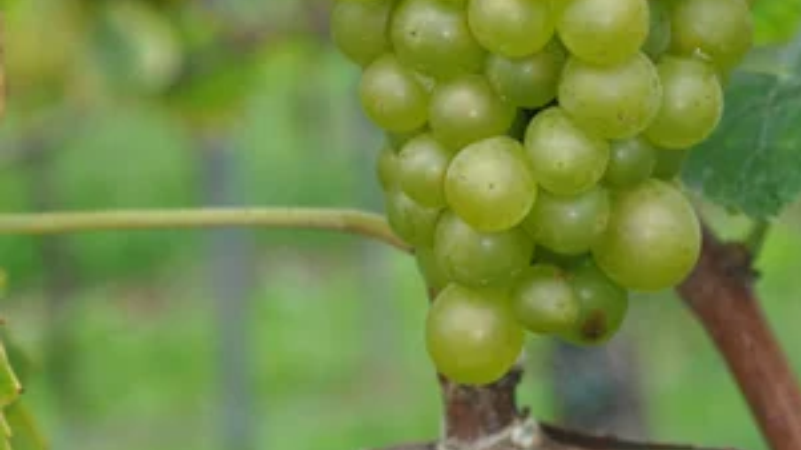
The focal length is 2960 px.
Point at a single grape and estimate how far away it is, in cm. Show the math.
Pixel: (650, 238)
Opposite edges: (629, 288), (671, 185)
Span in the image = √((671 − 629)² + (288 − 185)²) = 111 px
Physical span ≈ 1.4 cm
Distance = focal length × physical span ÷ span in the image = 2960 × 1.4 ÷ 111 = 37.3 cm
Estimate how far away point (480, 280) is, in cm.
36.1
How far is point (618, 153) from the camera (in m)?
0.36
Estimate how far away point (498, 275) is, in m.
0.36
